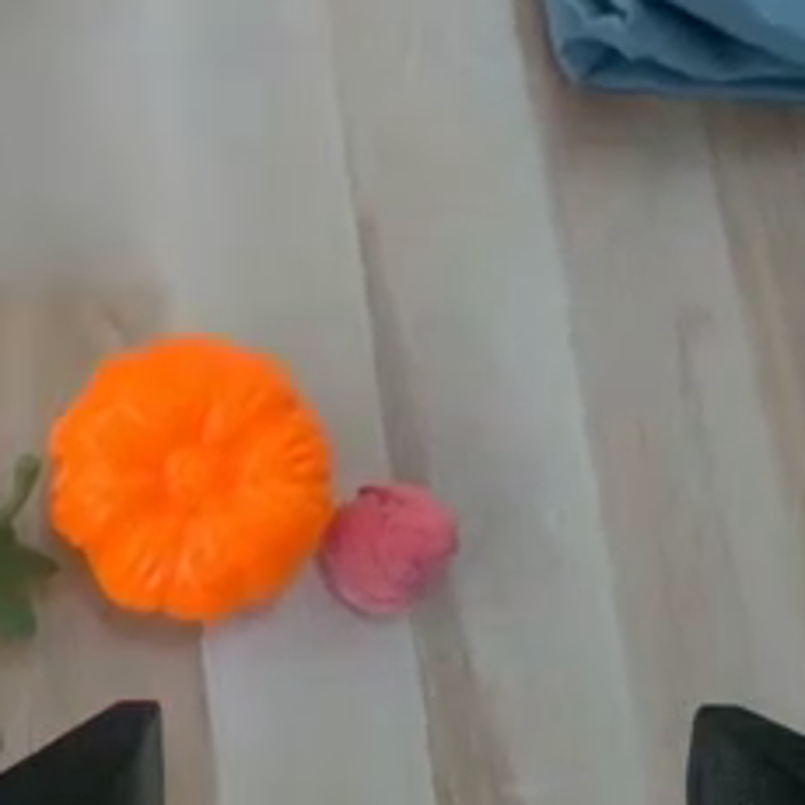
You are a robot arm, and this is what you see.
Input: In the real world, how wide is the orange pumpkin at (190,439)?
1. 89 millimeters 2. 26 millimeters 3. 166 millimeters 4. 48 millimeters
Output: 4. 48 millimeters
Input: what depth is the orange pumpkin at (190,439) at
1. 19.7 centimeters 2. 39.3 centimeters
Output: 1. 19.7 centimeters
